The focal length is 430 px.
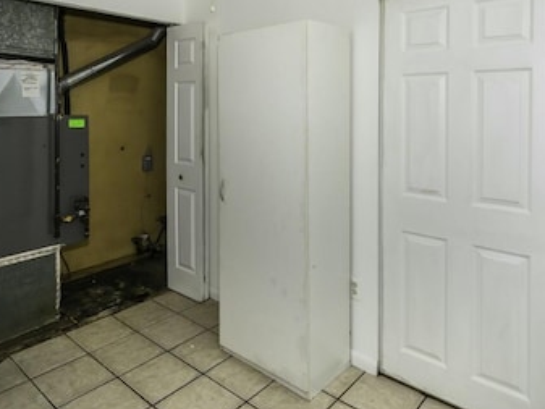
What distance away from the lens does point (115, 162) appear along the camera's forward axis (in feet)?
13.7

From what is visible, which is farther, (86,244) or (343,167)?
(86,244)

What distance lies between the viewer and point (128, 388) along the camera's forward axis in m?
2.46

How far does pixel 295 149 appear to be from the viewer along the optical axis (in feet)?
7.33

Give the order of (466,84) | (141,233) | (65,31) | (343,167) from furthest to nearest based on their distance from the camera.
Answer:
(141,233) > (65,31) > (343,167) > (466,84)

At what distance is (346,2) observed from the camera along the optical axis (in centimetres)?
241

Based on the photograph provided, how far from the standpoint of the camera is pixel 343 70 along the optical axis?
7.78 feet

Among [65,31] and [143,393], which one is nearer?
[143,393]

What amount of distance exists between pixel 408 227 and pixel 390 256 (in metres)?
0.20

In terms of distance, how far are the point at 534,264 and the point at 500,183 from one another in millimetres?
385

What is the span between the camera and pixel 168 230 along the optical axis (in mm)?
3706

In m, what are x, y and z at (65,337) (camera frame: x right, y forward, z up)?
(-1.40, 2.98, -0.87)

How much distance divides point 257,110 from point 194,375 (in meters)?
1.56

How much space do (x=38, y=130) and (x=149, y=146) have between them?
62.8 inches

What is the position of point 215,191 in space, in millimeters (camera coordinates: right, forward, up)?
(-474, 3550, 127)

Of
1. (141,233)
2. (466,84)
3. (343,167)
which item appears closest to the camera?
(466,84)

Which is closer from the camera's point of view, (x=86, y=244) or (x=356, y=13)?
(x=356, y=13)

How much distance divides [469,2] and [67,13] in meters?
3.15

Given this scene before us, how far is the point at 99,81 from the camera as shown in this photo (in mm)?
3859

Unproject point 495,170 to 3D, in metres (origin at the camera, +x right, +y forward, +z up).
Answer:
(1.06, 2.07, 0.18)

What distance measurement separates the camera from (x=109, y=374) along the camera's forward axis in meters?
2.59

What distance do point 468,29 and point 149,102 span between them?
10.6ft

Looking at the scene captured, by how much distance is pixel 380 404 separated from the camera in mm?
2387
